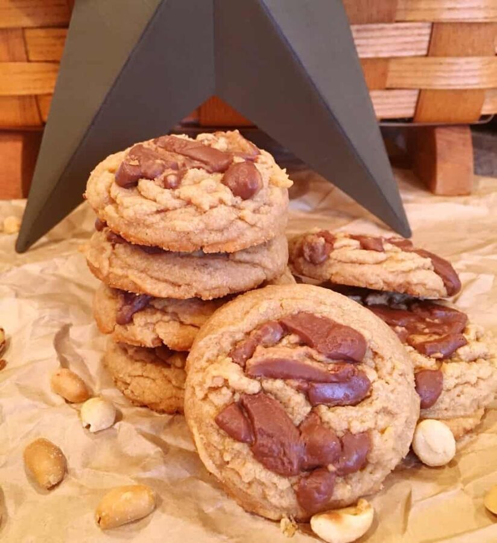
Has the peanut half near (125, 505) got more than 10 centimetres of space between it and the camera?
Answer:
yes
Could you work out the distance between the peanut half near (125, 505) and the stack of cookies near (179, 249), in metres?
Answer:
approximately 0.077 metres
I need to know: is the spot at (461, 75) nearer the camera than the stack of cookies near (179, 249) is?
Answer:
no
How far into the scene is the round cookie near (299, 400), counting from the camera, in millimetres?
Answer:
approximately 270 millimetres
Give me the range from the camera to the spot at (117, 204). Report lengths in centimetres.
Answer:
approximately 29.2 centimetres
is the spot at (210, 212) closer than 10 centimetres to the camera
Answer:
no
